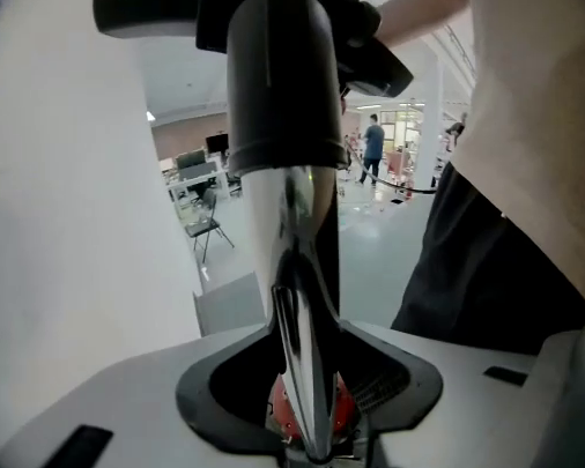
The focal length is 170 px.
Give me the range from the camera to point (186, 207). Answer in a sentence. The depth at point (186, 207) is 3.5 m.
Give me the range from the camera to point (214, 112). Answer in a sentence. The depth at point (214, 112) is 4.6 m.
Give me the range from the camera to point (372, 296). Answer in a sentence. The depth at point (372, 296) is 1.1 m.
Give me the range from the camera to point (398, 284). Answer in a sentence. The depth at point (398, 284) is 1.2 m.
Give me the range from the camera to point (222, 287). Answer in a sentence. The depth at point (222, 287) is 1.3 m.
